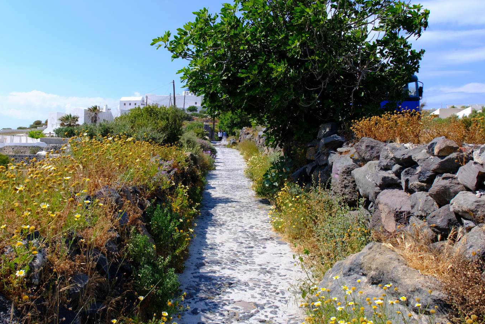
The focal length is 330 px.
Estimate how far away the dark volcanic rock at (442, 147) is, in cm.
367.8
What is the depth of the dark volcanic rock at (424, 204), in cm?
363.7
